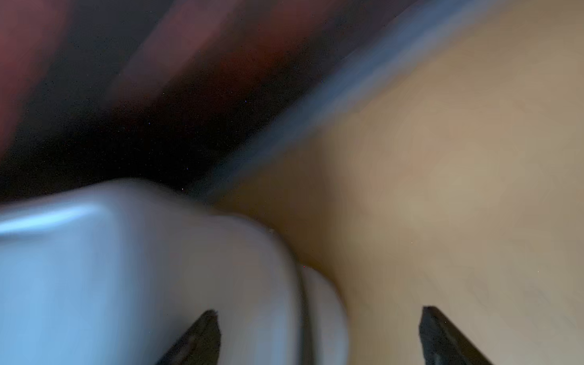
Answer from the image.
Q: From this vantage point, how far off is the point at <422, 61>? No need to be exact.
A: 249 millimeters
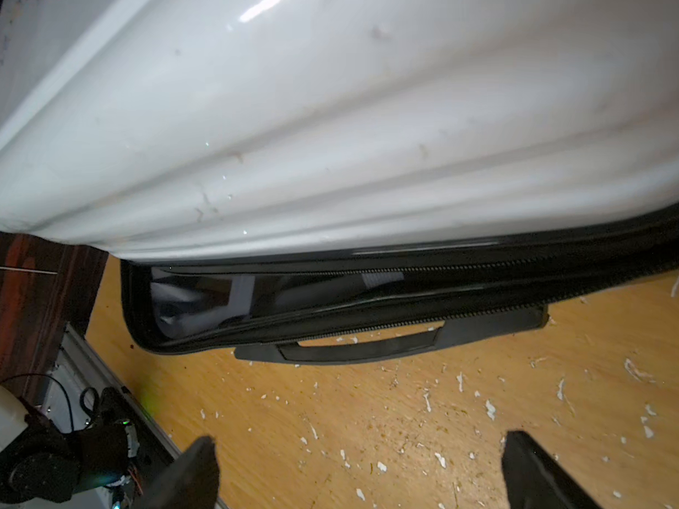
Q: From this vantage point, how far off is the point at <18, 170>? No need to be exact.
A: 131 millimeters
